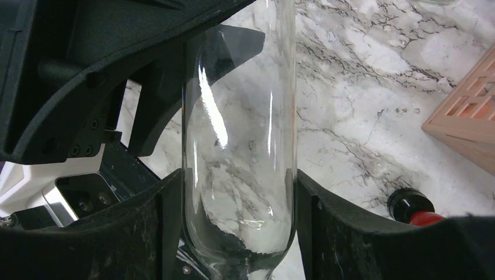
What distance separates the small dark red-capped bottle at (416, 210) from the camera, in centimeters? 25.3 centimeters
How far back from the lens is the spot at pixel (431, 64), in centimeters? 25.7 centimeters
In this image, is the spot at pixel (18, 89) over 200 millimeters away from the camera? no
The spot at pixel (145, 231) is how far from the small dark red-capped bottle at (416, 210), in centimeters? 26.6 centimeters
